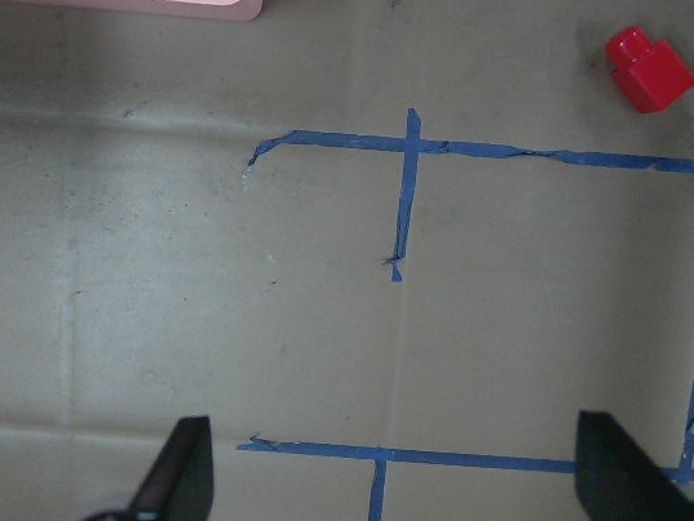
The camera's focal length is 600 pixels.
Distance the end effector must still advance to draw level with the red block? Reply in plain English.
Around 26cm forward.
Gripper needs to face the red block. What's the shift across and up/down? Reply in plain English.
That's 19cm to the right and 12cm up.
